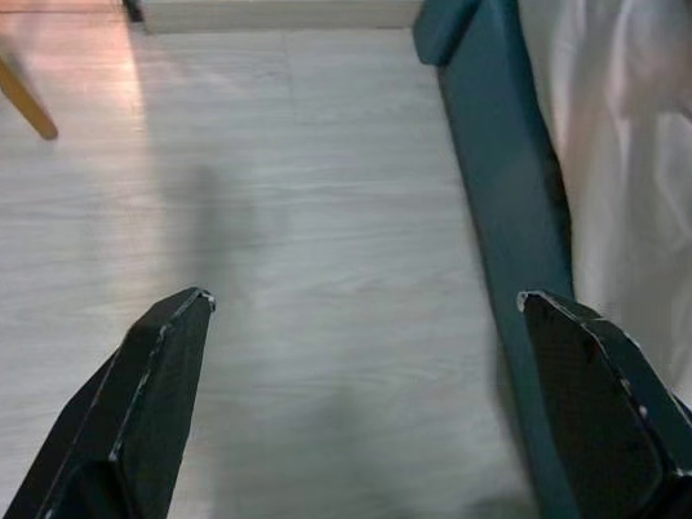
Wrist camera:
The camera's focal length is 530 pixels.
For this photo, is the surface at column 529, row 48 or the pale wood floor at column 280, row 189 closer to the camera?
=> The surface at column 529, row 48.
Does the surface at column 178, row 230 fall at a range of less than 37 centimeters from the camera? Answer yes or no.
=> No.
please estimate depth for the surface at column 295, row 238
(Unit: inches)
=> 31.8 inches.
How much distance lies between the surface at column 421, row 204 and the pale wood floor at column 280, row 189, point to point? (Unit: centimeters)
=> 22.7 centimeters.
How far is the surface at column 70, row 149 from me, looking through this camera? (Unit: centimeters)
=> 78.8 centimeters.
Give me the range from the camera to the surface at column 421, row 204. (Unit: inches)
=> 33.7 inches.
